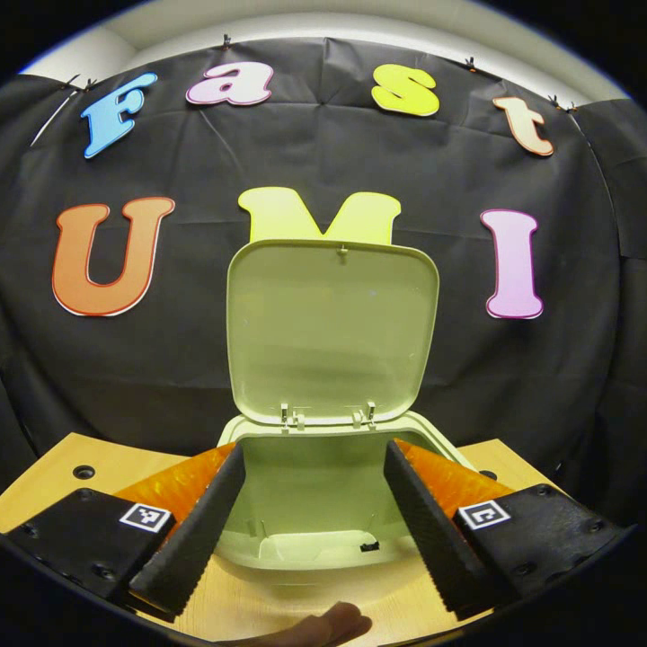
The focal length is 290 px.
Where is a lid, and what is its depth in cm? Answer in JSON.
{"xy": [332, 299], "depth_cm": 22.2}
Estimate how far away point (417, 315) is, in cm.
23.2
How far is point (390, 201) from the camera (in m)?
0.546
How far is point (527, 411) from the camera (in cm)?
55.5
